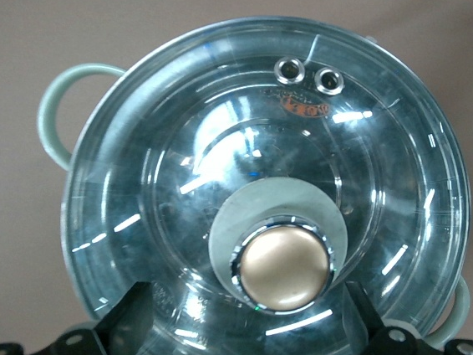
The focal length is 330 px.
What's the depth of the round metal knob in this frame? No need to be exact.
approximately 5 inches
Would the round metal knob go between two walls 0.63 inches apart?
nope
